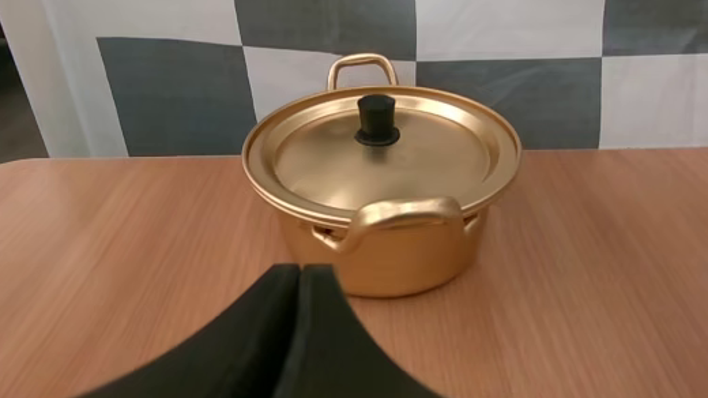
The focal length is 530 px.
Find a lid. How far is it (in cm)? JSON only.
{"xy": [338, 151], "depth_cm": 32.6}
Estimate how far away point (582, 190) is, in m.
0.401
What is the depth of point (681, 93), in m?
0.445
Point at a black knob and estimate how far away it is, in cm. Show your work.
Pixel: (376, 131)
Edges: (377, 94), (377, 145)
Size in pixels = 145 − 94 = 51 px
True size ≈ 3.1 cm
Distance from the camera = focal length × true size / size in pixels = 530 × 3.1 / 51 = 32.2 cm
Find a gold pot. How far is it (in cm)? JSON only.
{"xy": [383, 179], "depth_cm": 29.8}
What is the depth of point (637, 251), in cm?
33.9
